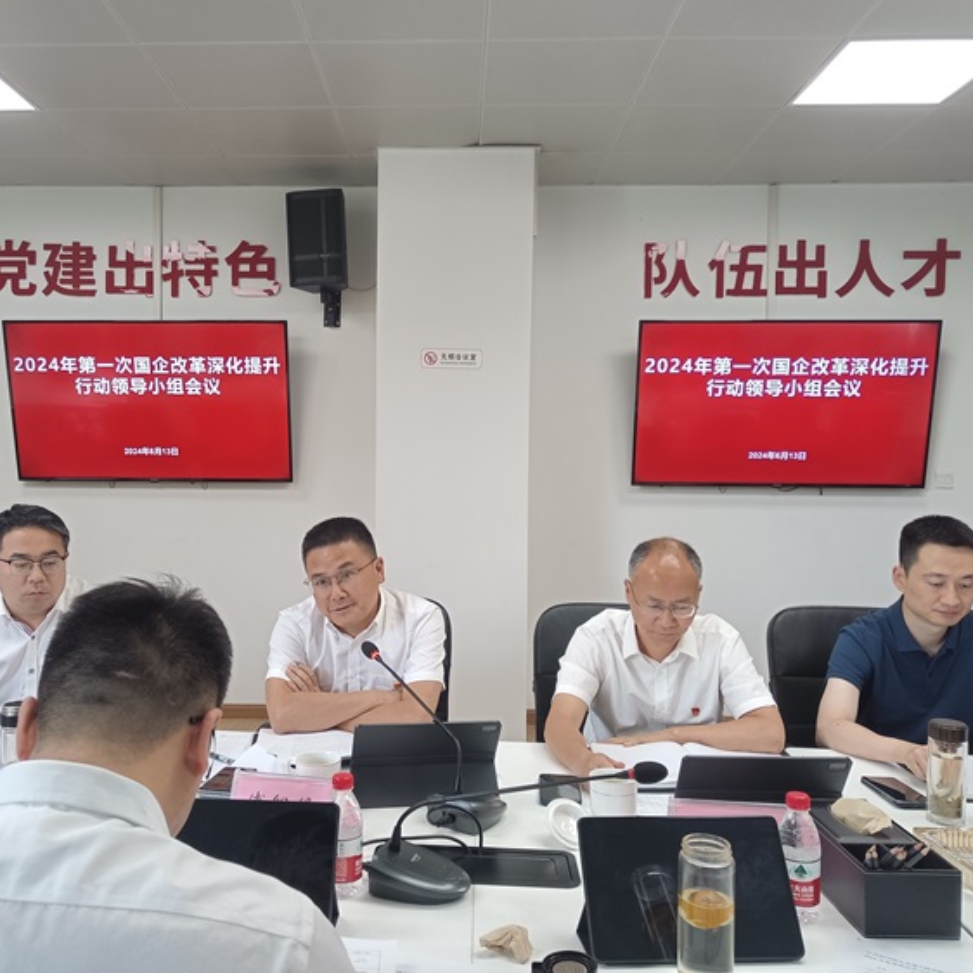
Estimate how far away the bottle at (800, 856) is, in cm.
140.9
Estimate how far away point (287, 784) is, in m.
1.62
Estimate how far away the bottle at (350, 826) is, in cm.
147.5
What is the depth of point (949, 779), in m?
1.75
